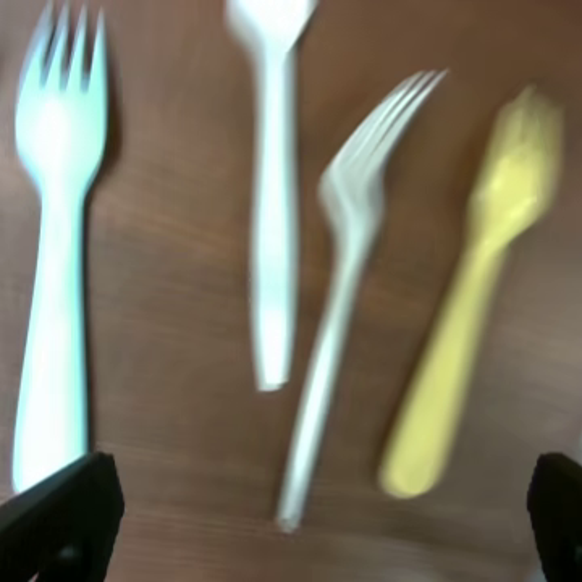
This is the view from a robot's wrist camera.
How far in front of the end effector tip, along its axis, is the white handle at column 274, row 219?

10.5cm ahead.

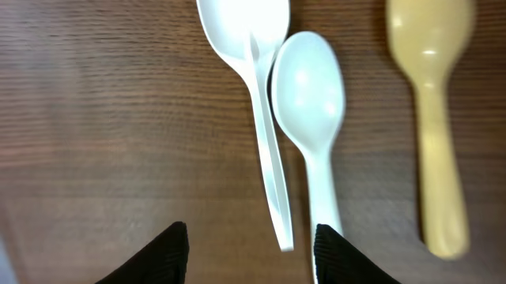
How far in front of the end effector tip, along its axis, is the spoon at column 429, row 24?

4.7cm ahead.

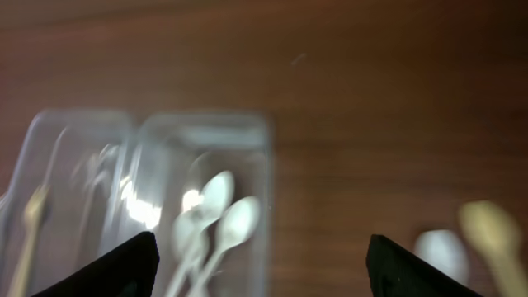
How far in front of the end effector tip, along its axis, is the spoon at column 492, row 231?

14.4cm ahead.

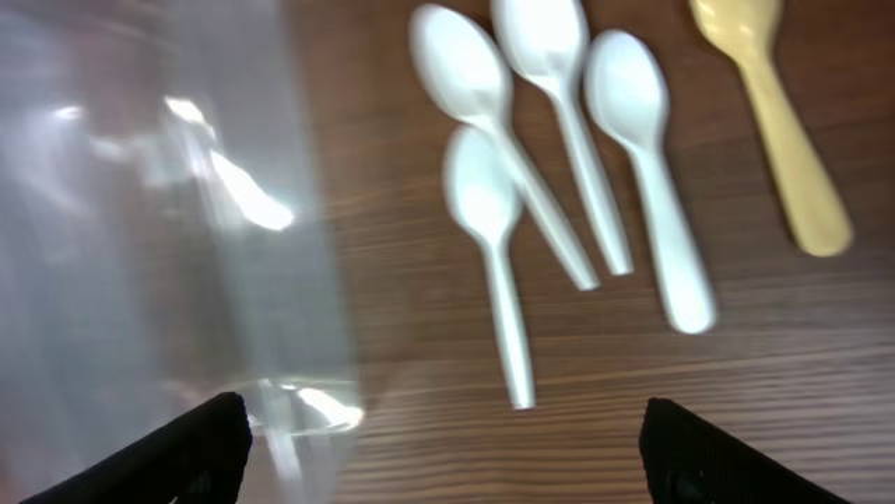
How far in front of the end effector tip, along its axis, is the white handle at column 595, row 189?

16.2cm ahead.

